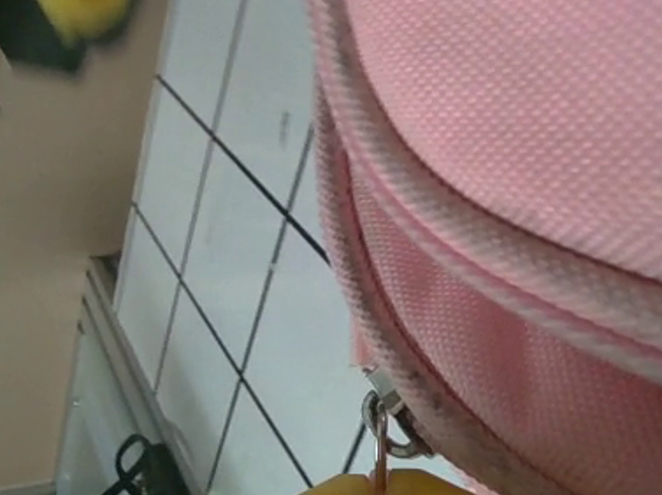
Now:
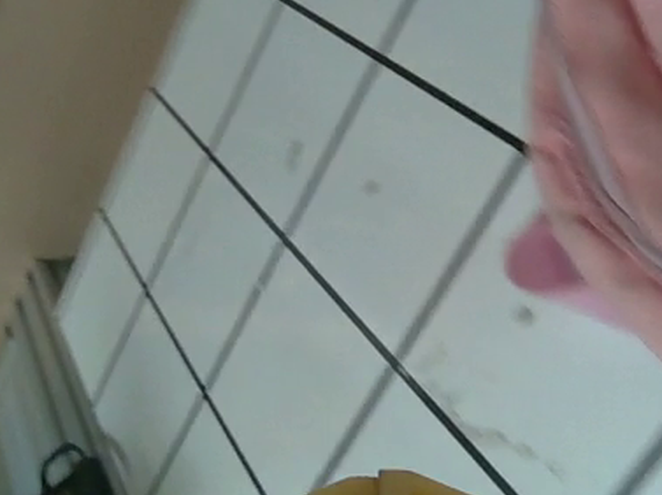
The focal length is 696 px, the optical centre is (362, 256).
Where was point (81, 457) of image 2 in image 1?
[146, 446]
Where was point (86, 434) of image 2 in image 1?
[153, 420]
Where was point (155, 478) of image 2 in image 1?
[213, 460]
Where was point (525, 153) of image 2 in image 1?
hidden
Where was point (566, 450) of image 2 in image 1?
hidden
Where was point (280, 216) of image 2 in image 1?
[280, 192]
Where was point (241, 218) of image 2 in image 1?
[247, 198]
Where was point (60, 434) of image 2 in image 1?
[133, 421]
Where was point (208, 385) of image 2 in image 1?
[242, 368]
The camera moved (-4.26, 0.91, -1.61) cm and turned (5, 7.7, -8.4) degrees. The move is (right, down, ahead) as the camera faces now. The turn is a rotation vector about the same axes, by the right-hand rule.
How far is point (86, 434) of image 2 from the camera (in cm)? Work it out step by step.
In image 1: (153, 420)
Lens distortion: small
Without the rotation = (153, 420) rotated by (-5, -7.7, 8.4) degrees = (11, 454)
Shift in x = 11 − 86 = -75 px
Pixels from centre = 11 − 362 = -351 px
Depth = (focal length × move right − pixels from centre × move ahead) / shift = (696 × (-4.26) − (-351) × (-1.61)) / (-75) = (-2964.96 − 565.11) / (-75) = -3530.07 / (-75) = 47.1 cm
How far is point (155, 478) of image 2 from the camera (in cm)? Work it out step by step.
In image 1: (213, 460)
Lens distortion: small
Without the rotation = (213, 460) rotated by (-5, -7.7, 8.4) degrees = (70, 505)
Shift in x = 70 − 155 = -85 px
Pixels from centre = 70 − 362 = -292 px
Depth = (focal length × move right − pixels from centre × move ahead) / shift = (696 × (-4.26) − (-292) × (-1.61)) / (-85) = (-2964.96 − 470.12) / (-85) = -3435.08 / (-85) = 40.4 cm
